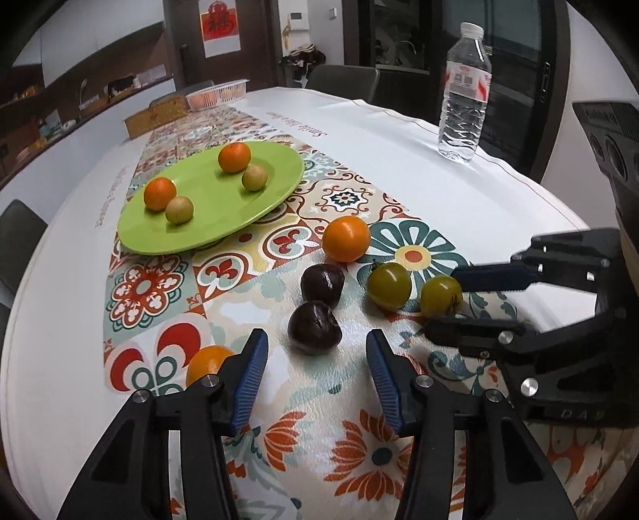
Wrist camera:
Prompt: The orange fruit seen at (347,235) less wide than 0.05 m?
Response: yes

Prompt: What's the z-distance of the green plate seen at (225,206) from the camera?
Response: 0.223 m

